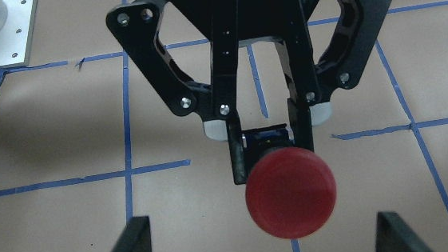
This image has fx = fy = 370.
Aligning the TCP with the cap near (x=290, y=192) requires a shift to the right.
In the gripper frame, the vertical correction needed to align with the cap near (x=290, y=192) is 12 millimeters up.
